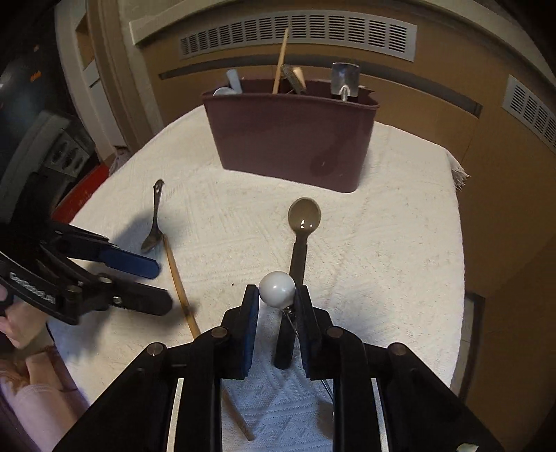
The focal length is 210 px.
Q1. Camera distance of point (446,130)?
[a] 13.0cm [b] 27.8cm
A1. b

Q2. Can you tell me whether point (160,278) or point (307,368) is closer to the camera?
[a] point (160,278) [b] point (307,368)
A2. b

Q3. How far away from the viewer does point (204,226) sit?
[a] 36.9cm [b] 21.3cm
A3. b

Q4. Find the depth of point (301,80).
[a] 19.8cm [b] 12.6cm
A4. a

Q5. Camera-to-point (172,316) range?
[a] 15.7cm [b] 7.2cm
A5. a

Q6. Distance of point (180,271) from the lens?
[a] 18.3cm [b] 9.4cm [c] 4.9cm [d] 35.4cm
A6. a

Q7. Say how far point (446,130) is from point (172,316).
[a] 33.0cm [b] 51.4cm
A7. b

